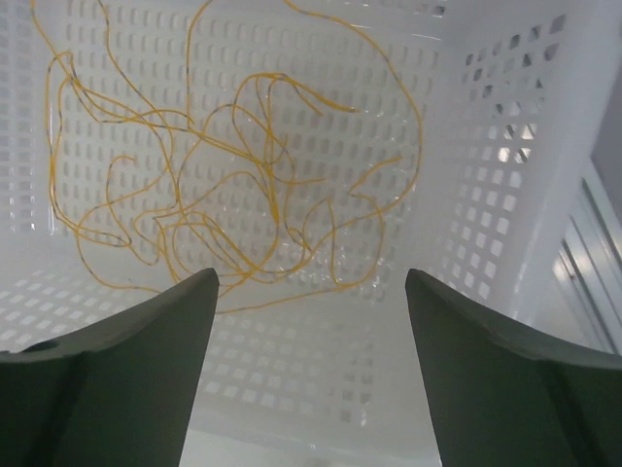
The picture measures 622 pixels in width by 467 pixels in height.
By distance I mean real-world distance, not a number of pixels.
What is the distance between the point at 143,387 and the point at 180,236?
0.696ft

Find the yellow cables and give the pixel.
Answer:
[224, 185]

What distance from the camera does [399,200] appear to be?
26.3cm

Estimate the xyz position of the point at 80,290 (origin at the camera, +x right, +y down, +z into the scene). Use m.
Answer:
(-0.165, 0.038, 0.264)

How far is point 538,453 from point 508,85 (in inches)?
6.66

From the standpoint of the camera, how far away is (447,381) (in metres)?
0.102

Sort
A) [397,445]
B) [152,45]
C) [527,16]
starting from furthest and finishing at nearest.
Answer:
[152,45]
[397,445]
[527,16]

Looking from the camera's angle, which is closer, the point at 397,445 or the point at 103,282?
the point at 397,445

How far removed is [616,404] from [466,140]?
7.47 inches

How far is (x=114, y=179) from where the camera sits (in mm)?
286

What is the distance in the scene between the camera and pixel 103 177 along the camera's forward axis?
287mm

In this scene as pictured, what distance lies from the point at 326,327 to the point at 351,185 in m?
0.100

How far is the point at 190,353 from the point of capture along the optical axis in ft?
0.382

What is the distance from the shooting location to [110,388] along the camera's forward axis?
0.072 metres

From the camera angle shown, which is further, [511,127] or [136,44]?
[136,44]

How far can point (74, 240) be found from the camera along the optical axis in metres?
0.295

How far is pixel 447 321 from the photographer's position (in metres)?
0.102

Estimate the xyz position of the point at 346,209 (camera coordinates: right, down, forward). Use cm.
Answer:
(2.4, -1.9, 26.9)
